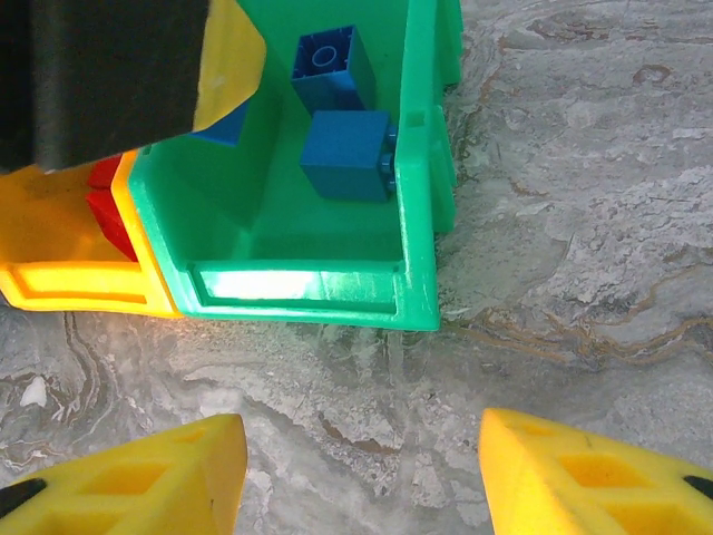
For the shortest reach from an image edge to the orange-yellow bin located at (60, 264), should the arm enter from the left or right edge? Answer: left
For the part of the orange-yellow bin located at (60, 264) to be kept by the crop, which half of the frame should be trimmed off, left or right? Answer: right
